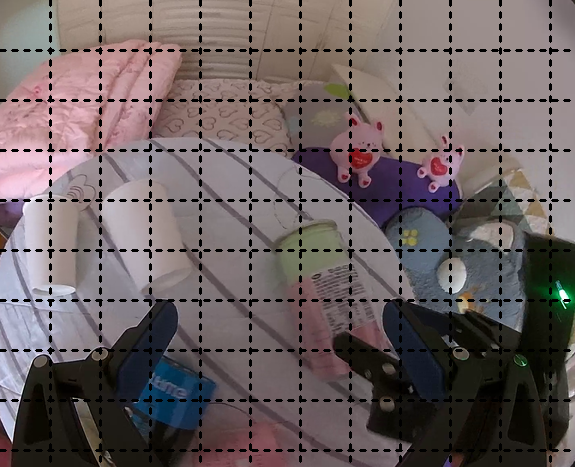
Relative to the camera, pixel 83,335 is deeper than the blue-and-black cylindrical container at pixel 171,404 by 0.042 meters.
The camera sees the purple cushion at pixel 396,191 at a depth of 0.619 meters.
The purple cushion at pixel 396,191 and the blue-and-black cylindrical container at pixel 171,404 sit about 0.661 meters from each other.
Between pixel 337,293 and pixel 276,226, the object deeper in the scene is pixel 276,226.
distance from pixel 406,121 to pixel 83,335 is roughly 1.373 meters
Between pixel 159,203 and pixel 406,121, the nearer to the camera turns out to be pixel 159,203.
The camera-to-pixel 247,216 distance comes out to 0.274 meters.
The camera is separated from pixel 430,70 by 0.972 meters.
